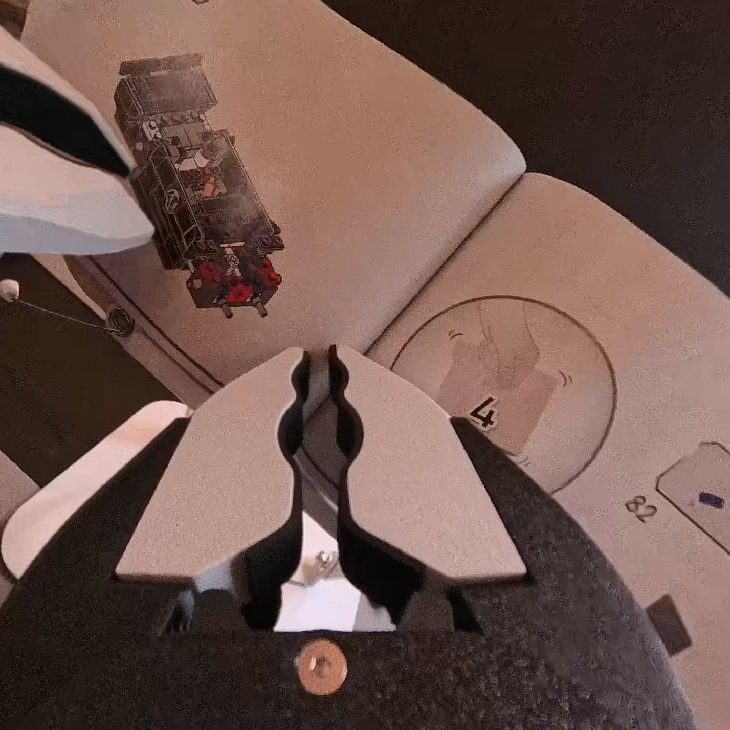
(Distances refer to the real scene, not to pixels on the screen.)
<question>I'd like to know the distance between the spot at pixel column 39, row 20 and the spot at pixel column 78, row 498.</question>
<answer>I'd say 0.239 metres.</answer>
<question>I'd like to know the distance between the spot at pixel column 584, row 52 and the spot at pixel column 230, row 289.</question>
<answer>I'd say 0.140 metres.</answer>
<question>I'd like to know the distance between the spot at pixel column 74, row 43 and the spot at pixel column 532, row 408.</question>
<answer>I'd say 0.208 metres.</answer>
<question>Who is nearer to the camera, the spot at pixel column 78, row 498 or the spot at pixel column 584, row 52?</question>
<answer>The spot at pixel column 584, row 52 is closer.</answer>
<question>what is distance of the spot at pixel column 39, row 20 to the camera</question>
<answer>Somewhere near 0.144 metres.</answer>
